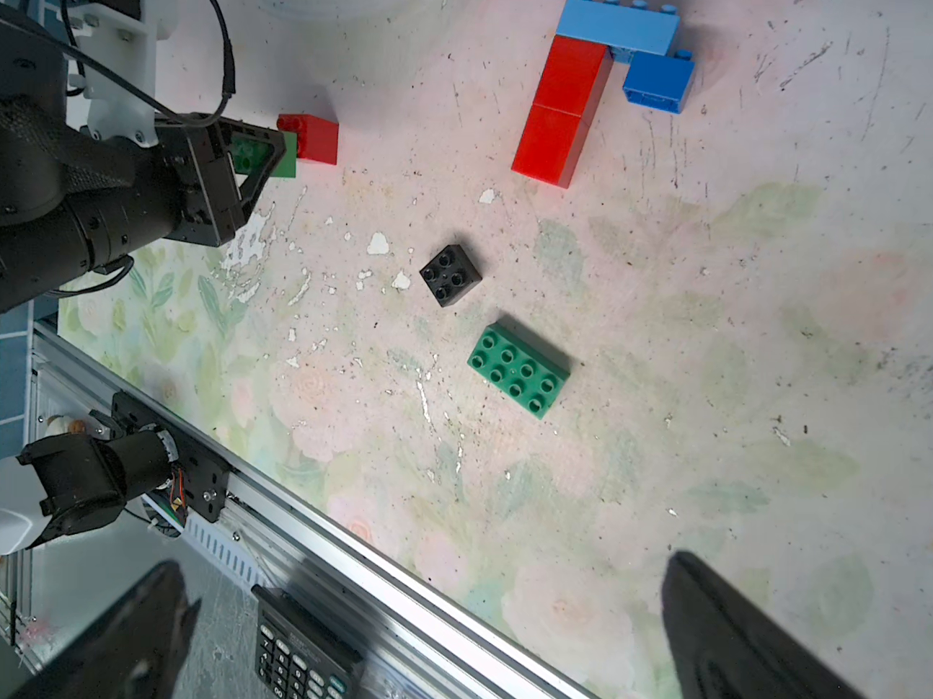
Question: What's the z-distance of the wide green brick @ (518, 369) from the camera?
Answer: Around 33.6 centimeters.

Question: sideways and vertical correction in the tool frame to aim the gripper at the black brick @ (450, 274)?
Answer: The alignment correction needed for the black brick @ (450, 274) in the end effector's frame is 2.5 centimeters right and 5.6 centimeters down.

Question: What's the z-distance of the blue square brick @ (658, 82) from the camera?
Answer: Around 27.1 centimeters.

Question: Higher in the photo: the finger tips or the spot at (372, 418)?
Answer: In the photo, the spot at (372, 418) appears higher than the finger tips.

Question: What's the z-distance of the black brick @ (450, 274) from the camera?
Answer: Around 35.3 centimeters.

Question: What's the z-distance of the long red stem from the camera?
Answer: Around 29.6 centimeters.

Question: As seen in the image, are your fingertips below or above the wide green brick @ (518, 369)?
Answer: In the image, the fingertips are below the wide green brick @ (518, 369).

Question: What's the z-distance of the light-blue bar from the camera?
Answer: Around 27.7 centimeters.

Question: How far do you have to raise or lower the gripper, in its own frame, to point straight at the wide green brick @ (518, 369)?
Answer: The up/down move of the end effector in its own frame that lines it up with the wide green brick @ (518, 369) is 10.3 centimeters down.

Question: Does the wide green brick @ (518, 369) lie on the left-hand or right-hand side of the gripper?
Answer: Hmm, right.

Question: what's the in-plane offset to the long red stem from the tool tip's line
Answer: Correction is 8.7 centimeters right and 5.1 centimeters up.

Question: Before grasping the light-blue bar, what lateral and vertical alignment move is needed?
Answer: Needs 11.3 centimeters right and 9.3 centimeters up to point at the light-blue bar.

